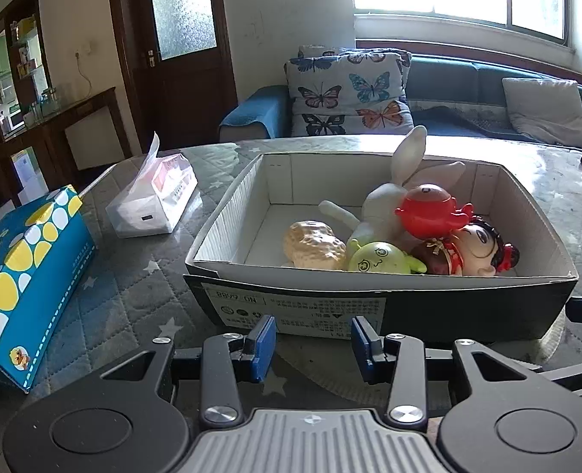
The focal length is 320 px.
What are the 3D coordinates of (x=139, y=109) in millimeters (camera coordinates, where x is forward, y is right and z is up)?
(2070, -1154, 951)

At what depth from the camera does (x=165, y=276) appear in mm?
311

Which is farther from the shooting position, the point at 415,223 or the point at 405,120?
the point at 405,120

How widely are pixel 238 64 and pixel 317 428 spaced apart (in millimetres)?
2108

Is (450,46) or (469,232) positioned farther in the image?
(450,46)

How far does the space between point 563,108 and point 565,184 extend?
1.628m

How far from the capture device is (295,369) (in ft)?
0.695

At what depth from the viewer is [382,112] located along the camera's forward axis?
1430 millimetres

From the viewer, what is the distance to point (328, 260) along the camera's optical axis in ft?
0.752

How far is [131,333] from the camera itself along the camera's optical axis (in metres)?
0.252

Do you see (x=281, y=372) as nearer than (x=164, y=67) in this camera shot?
Yes

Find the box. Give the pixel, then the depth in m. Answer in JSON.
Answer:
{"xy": [380, 288], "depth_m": 0.175}

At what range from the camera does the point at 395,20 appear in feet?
6.319

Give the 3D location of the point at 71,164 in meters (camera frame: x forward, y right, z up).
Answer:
(2.342, -2.009, 0.662)

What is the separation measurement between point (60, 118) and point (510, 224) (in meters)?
2.249

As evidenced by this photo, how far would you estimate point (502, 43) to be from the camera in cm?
178.2

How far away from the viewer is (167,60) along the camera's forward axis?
77.78 inches

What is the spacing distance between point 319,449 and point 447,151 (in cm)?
54.1
